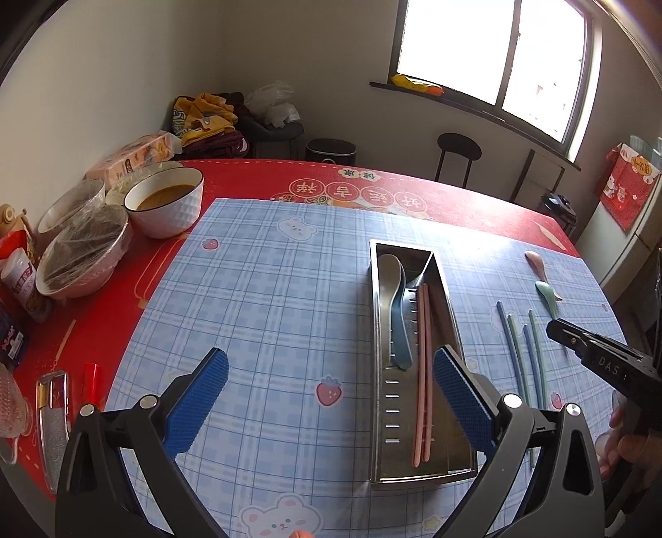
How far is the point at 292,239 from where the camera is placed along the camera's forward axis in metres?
0.38

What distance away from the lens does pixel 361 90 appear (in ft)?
3.20

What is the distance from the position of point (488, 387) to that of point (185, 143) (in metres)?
0.86

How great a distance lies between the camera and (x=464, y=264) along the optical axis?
1.243 feet

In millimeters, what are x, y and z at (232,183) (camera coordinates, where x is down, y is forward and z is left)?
(-194, 489, 204)

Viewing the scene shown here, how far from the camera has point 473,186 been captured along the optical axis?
1.26 metres

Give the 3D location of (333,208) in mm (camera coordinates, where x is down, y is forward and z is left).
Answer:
(-119, 445, -8)

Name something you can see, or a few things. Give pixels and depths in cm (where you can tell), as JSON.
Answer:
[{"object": "steel tray", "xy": [378, 414], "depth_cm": 18.0}, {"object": "red table", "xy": [264, 174], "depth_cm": 52.8}, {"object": "window", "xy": [497, 46]}, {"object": "blue checked mat", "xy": [268, 298], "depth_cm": 29.9}]

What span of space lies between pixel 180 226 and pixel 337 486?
1.313 ft

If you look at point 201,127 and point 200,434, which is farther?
point 201,127

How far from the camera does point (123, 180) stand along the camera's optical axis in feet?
1.39

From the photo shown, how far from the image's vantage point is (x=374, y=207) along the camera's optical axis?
465 millimetres

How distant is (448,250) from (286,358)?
0.32m

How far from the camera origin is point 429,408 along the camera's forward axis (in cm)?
21.5

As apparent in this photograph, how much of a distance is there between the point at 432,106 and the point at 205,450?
1.43m

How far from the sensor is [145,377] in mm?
205

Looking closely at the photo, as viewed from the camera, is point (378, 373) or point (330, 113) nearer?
point (378, 373)
